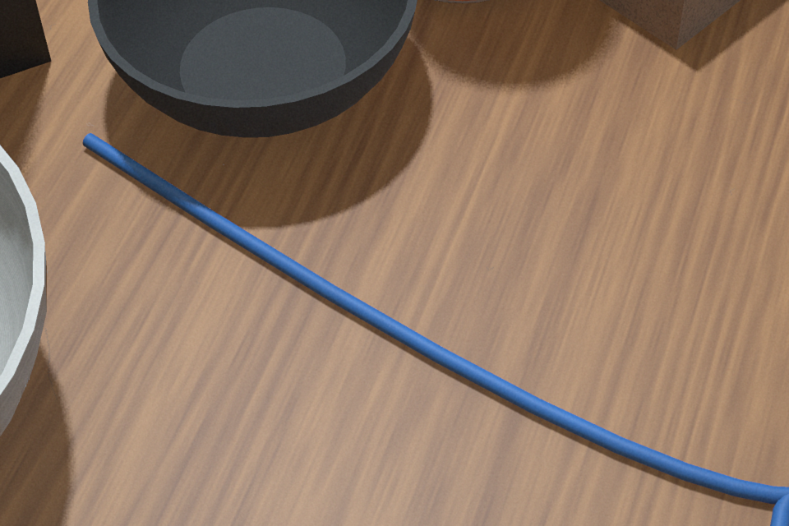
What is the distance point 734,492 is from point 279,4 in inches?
9.19

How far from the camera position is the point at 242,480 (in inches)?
18.07

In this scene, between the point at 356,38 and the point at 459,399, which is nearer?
the point at 459,399

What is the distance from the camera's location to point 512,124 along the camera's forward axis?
539mm

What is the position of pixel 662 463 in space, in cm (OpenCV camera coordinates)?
(7.3, 5.5, 45.4)

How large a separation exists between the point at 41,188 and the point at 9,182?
0.228 feet

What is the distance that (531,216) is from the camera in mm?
515

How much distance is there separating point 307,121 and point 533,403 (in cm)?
11.4

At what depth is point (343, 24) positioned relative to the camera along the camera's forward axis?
55.9 cm

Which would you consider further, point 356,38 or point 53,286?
point 356,38

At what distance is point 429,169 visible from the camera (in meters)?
0.53

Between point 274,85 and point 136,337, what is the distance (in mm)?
105

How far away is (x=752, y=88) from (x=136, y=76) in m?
0.20

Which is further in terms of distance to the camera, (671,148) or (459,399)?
(671,148)

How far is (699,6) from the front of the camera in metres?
0.55

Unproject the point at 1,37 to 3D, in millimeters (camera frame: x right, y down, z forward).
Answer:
(-129, -74, 544)

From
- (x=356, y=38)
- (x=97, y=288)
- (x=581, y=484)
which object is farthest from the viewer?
(x=356, y=38)

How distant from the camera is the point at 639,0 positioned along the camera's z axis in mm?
556

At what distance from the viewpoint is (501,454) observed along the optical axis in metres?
0.46

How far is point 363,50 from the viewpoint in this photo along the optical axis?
54.8 cm

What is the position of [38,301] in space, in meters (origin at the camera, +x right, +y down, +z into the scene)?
(-0.092, 0.010, 0.426)

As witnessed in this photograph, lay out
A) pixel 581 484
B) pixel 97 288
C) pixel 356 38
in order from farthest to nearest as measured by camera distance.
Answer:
pixel 356 38, pixel 97 288, pixel 581 484

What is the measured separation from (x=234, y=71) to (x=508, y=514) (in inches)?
7.33
